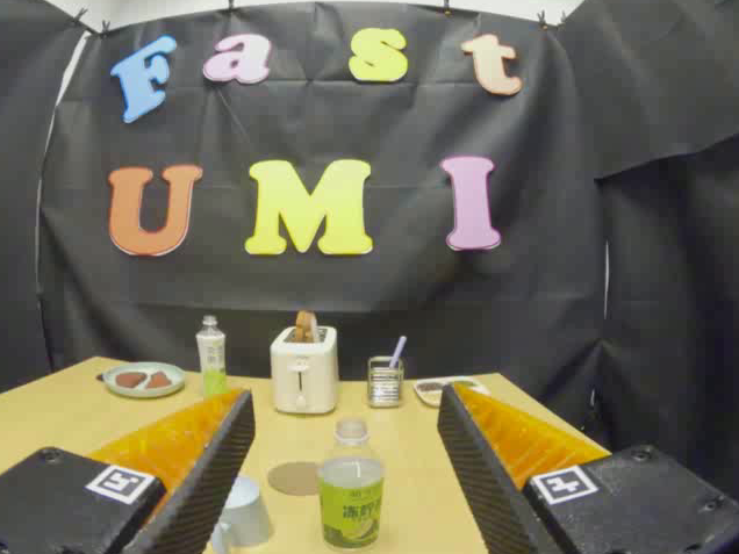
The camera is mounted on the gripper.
- Report the depth difference of the surface at (364, 339) with respect to the cream toaster at (305, 369). In centimeters, please.
- 30.6 cm
- What is the distance between the camera and the round brown coaster at (295, 479) in centimeters?
- 45.0 cm
- Which of the surface at (213, 115) or the juice bottle at (351, 501) is the shorter distance from the camera?
- the juice bottle at (351, 501)
- Please compute the straight-line distance between the surface at (382, 8) and the round brown coaster at (295, 479). In centimeters, please.
- 155.6 cm
- How far off is the surface at (447, 222) from whoever took this picture in centimeters?
- 100.4 cm
- If you measured straight from the juice bottle at (351, 501) to the cream toaster at (305, 369) with a ruler, what would you get in centimeters?
- 43.2 cm
- Find the distance between the surface at (572, 191) and the camera. In centimeters, please.
- 99.6 cm
- what is distance of the surface at (427, 6) to the camera
In centimeters, please.
- 102.4 cm
